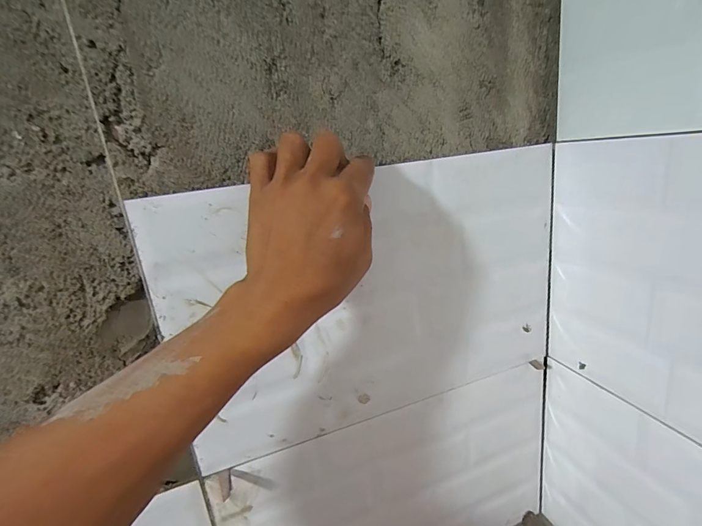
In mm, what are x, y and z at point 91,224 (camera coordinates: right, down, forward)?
(-195, -29, 283)

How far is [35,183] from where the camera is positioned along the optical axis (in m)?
0.266

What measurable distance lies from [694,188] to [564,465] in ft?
1.192

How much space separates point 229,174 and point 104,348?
175mm

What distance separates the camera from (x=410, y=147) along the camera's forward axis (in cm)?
36.0

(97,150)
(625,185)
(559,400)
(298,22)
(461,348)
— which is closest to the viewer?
(97,150)

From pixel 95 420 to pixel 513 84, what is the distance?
0.439 m

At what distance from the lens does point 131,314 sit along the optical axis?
31.1cm

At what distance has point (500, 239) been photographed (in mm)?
395

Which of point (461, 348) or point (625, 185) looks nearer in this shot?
point (625, 185)

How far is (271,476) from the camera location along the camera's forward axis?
366mm

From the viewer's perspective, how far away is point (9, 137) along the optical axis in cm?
25.5

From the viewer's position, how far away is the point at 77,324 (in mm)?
295

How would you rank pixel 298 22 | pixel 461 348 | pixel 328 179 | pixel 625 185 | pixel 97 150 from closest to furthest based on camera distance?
pixel 328 179, pixel 97 150, pixel 298 22, pixel 625 185, pixel 461 348

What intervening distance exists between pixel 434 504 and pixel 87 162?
19.65 inches

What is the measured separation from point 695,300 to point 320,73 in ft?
1.151

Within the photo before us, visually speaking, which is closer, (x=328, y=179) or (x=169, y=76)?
(x=328, y=179)

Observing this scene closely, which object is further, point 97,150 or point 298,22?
point 298,22

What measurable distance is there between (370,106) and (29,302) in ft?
1.033

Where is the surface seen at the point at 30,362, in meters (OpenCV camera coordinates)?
(-0.248, 0.077, 0.291)

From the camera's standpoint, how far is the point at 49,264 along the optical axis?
280 millimetres

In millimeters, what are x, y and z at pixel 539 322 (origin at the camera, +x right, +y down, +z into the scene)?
(224, 70, 447)

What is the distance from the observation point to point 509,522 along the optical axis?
1.709ft
